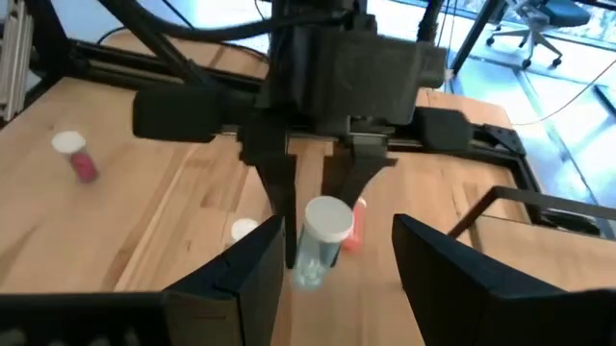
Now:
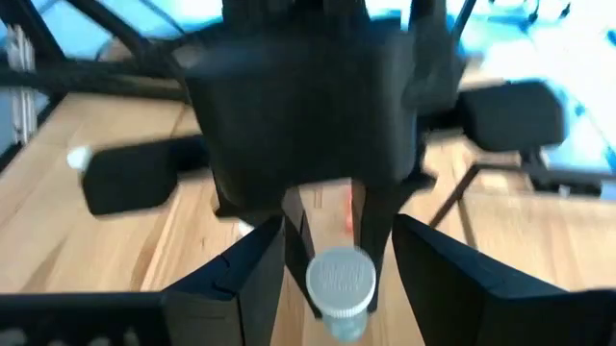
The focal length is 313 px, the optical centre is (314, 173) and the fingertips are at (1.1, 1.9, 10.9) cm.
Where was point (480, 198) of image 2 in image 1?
[493, 224]
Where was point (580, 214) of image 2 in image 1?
[590, 250]
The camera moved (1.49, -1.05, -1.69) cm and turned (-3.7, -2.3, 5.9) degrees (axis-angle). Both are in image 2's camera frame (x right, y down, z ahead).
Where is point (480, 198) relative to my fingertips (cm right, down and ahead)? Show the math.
In image 1: (493, 224)
Lens distortion: small
Without the rotation = (493, 224) rotated by (3.7, 2.3, -5.9) degrees = (512, 185)
Shift in x = 512 - 480 = 32 px
Pixels from centre = 512 - 314 = 198 px
Depth = (focal length · move right - pixels from centre · move ahead) / shift = (313 · 1.49 - 198 · (-1.69)) / 32 = (466.37 - (-334.62)) / 32 = 800.99 / 32 = 25.0 cm
Right of the camera ≈ 13.4 cm
Down from the camera ≈ 2.1 cm
From the fingertips = (right, down, depth) - fingertips = (13.4, 2.1, 25.0) - (1.1, 1.9, 10.9) = (12.3, 0.2, 14.1) cm
Is that point where the fingertips would close? no
